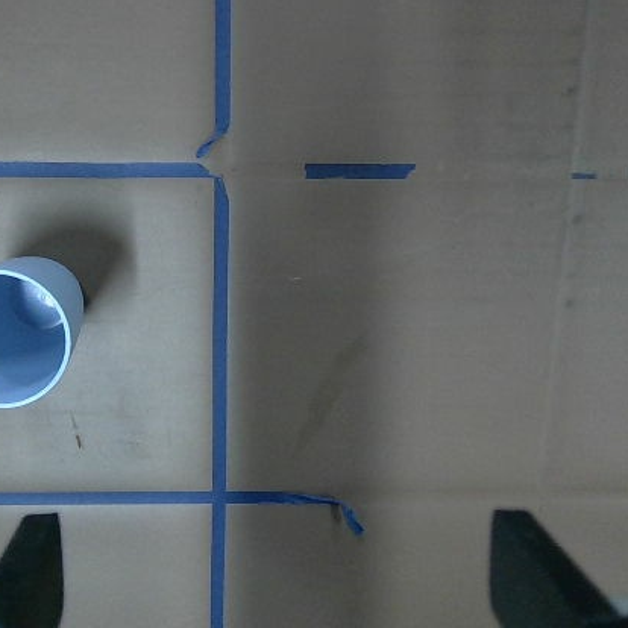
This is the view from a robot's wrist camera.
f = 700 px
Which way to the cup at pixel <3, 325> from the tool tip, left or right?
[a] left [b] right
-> [a]
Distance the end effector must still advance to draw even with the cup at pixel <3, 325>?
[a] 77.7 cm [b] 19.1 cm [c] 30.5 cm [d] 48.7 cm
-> [c]
